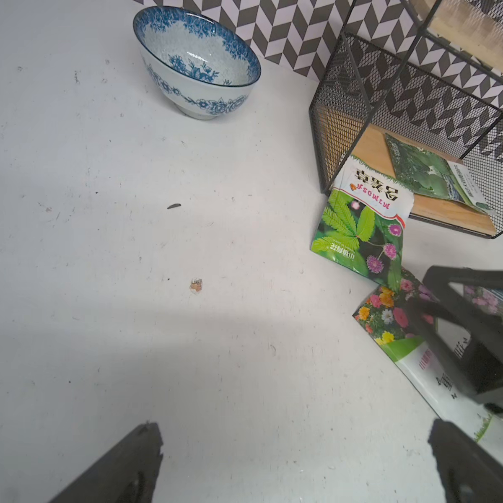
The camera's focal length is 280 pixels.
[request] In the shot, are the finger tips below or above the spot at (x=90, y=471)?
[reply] In the shot, the finger tips are above the spot at (x=90, y=471).
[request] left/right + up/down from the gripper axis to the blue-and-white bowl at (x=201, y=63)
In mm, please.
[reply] Move the gripper 83 mm to the left and 133 mm up.
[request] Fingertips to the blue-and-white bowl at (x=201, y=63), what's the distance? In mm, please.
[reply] 357 mm from the fingertips.
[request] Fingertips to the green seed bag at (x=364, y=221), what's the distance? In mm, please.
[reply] 264 mm from the fingertips.
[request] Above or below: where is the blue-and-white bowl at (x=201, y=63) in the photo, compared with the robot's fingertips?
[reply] The blue-and-white bowl at (x=201, y=63) appears above the robot's fingertips in the photo.
